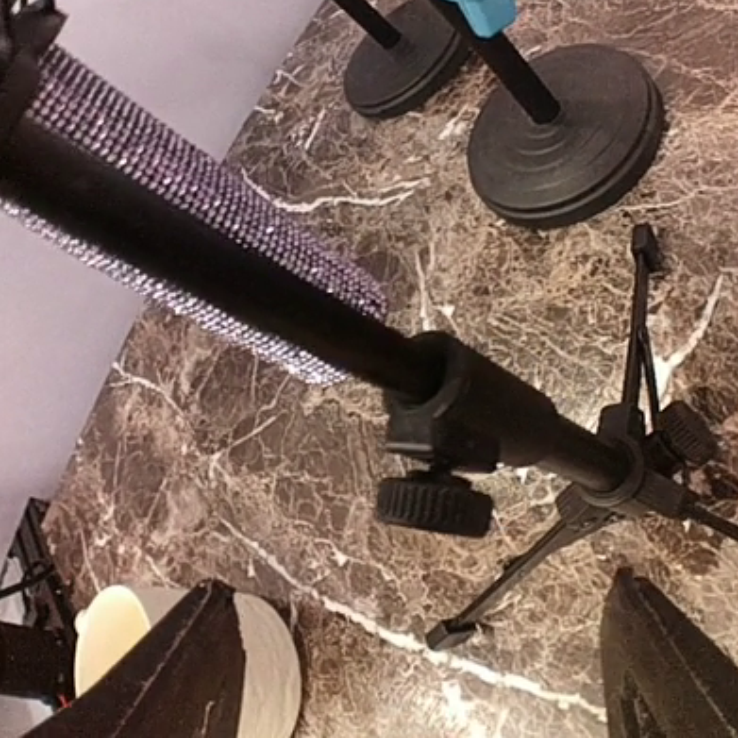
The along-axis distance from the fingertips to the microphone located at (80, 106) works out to 0.06 m.
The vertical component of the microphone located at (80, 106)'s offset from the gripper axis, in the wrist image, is 0.07 m up.
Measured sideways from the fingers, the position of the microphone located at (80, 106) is 0.07 m left.
